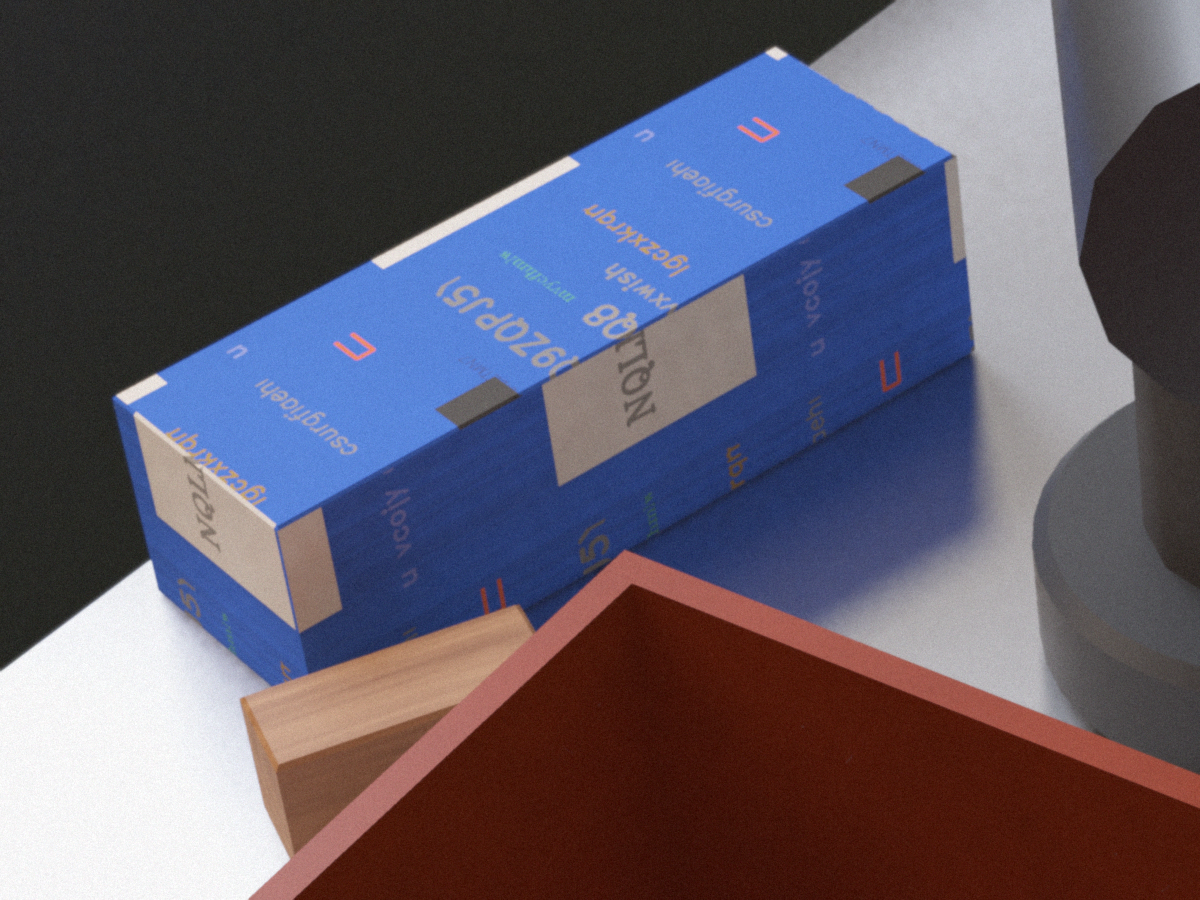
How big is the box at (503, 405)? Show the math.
Physical size: about 22.7 cm
Opposite edges: (158, 588), (957, 165)
Size in pixels = sqrt((957 - 158)^2 + (588 - 165)^2) = 904 px
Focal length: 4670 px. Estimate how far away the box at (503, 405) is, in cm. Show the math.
Distance = focal length * physical size / size in pixels = 4670 * 22.7 / 904 = 117.3 cm
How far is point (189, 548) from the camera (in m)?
1.139
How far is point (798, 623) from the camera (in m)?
0.943
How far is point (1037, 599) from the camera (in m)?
1.102
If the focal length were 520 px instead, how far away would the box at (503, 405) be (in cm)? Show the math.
Distance = focal length * physical size / size in pixels = 520 * 22.7 / 904 = 13.1 cm
